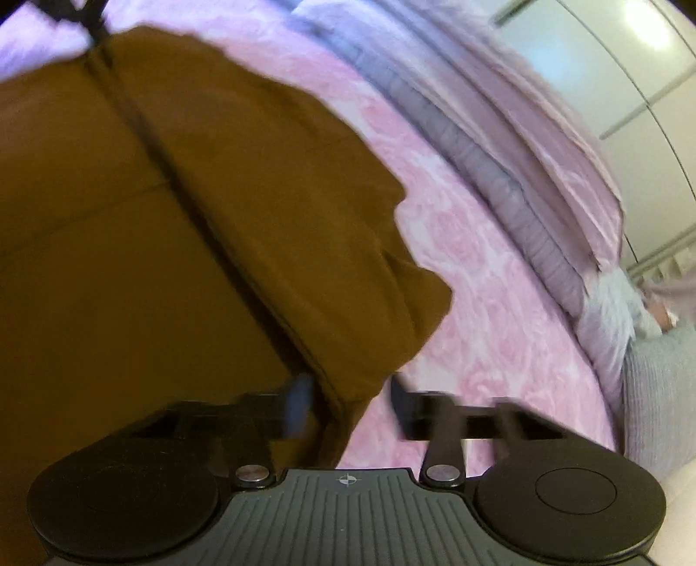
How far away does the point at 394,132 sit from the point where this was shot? 46.0 centimeters
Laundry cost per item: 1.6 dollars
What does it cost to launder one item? 1.6 dollars
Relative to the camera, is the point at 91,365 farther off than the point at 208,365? No
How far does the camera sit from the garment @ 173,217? 16.8 centimeters
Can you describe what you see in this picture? A brown garment lies spread over a pink and white patterned bed, with my black and grey gripper at the bottom and pale bedding and a cream panelled surface at the upper right.
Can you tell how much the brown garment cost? No, I can't tell its price from the photo.
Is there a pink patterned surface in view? Yes, there is.
